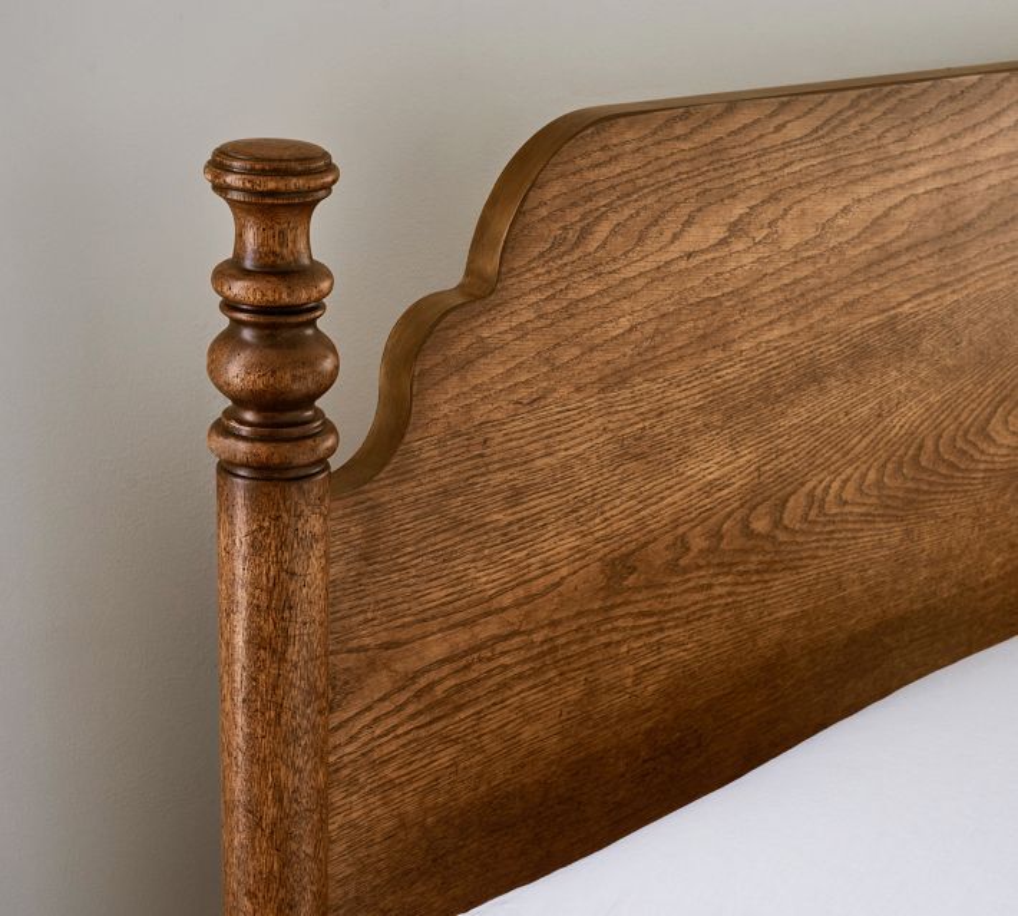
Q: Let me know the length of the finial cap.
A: close to 7.3 cm
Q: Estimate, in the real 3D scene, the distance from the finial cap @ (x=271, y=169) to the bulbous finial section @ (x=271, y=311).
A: It comes to 8.1 cm.
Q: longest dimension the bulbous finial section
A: It's 18.9 cm long.
